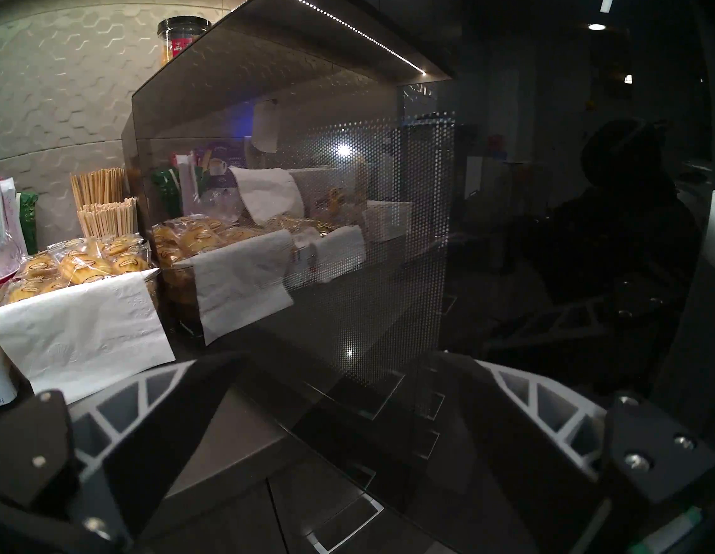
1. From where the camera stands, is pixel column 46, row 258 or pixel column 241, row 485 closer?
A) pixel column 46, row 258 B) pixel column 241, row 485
B)
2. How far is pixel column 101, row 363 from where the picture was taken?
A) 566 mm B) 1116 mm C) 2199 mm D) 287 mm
D)
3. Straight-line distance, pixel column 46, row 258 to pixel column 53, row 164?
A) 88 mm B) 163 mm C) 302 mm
C)
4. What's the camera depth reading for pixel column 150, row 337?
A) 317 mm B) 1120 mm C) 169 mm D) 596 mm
A)
